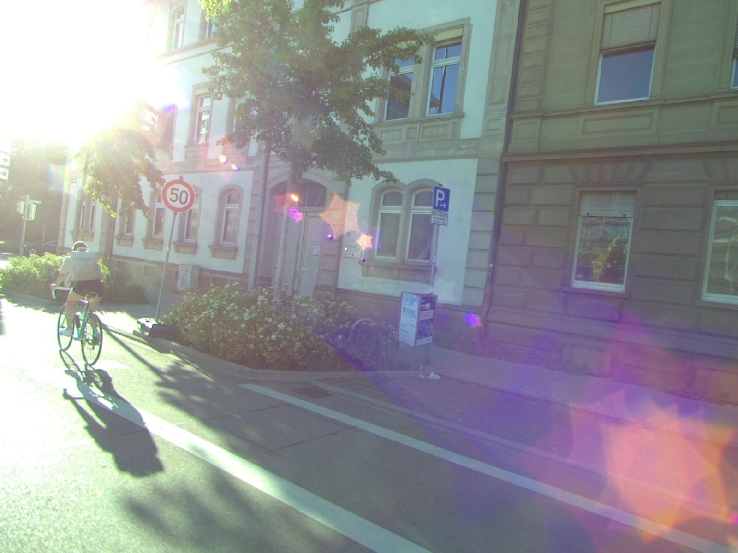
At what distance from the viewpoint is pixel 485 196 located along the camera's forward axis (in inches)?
408

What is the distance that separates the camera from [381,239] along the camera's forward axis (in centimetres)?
1239

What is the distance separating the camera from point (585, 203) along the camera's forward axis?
9.23 meters

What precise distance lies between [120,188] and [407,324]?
10.3 meters

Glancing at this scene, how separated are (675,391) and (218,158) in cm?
1551

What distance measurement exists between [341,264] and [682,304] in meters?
8.28

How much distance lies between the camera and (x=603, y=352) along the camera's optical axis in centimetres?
859

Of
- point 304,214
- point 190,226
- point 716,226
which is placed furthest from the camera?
point 190,226

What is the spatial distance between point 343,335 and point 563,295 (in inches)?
187

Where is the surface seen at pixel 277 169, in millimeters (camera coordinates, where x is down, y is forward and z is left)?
(-3309, 14971, 2930)

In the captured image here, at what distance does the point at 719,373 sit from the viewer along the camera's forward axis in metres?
7.47

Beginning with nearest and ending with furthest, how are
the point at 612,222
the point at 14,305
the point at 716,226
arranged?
the point at 716,226 → the point at 612,222 → the point at 14,305

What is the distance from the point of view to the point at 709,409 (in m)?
6.83

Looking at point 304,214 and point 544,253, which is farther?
point 304,214

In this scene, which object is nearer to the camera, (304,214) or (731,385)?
(731,385)

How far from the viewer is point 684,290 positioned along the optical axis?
7864 mm

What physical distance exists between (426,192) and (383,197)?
54.2 inches

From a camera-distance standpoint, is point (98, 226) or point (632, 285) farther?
point (98, 226)

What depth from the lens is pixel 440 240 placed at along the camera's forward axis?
10.9 m

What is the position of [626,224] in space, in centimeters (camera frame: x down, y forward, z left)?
(-99, 875, -510)

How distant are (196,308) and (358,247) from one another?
549 centimetres

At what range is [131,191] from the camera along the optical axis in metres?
13.7

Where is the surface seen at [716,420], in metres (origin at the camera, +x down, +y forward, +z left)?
(2.00, 6.22, -5.01)
